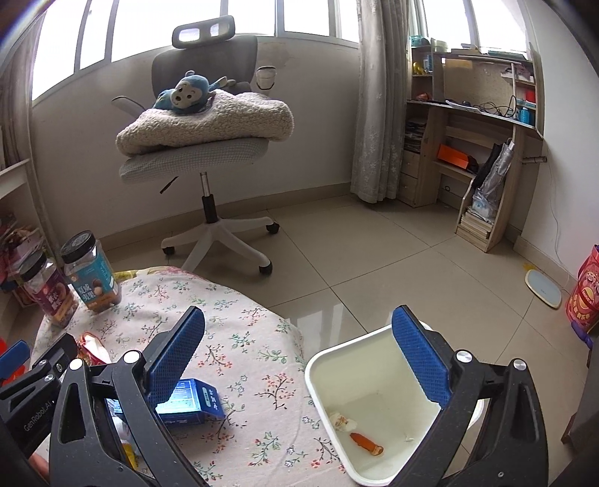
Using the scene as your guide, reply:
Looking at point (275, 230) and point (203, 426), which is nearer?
point (203, 426)

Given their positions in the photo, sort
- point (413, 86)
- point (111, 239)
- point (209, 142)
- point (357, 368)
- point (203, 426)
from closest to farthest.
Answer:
point (203, 426), point (357, 368), point (209, 142), point (111, 239), point (413, 86)

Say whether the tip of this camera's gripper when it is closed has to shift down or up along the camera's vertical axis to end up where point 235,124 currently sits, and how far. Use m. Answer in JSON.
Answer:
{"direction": "up", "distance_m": 0.349}

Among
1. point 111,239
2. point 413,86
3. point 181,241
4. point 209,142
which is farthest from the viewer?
point 413,86

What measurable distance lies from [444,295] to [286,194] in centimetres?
103.9

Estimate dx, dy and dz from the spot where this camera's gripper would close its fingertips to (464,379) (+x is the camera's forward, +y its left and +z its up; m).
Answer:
(-0.078, -0.053, -0.007)

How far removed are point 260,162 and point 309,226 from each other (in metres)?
0.469

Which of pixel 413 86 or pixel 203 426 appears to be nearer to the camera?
pixel 203 426

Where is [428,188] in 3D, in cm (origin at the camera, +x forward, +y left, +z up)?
(137.9, -88.7, 38.4)

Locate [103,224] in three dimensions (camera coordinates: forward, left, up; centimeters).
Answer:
(97.7, 114.3, 11.6)

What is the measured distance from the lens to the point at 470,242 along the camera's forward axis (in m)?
1.027

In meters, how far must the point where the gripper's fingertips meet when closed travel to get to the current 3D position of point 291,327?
0.294

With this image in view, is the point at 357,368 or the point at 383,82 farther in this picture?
the point at 383,82

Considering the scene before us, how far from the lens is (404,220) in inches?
48.96

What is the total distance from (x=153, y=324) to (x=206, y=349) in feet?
0.410

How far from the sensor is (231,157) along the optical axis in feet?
1.892

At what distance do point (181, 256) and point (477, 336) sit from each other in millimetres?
1257

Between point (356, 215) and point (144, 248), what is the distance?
1.205 metres

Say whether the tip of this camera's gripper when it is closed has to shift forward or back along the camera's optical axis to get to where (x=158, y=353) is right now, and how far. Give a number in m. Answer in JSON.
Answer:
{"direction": "back", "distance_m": 0.060}

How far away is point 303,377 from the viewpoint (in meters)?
0.283

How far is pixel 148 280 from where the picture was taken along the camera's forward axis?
437mm

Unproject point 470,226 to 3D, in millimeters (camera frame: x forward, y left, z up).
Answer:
(1011, -931, 103)

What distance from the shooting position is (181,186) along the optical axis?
44.22 inches

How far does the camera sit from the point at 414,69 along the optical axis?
120.1 cm

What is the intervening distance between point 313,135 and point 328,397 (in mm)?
1331

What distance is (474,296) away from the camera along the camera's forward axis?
27.91 inches

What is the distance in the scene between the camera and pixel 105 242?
102.0 centimetres
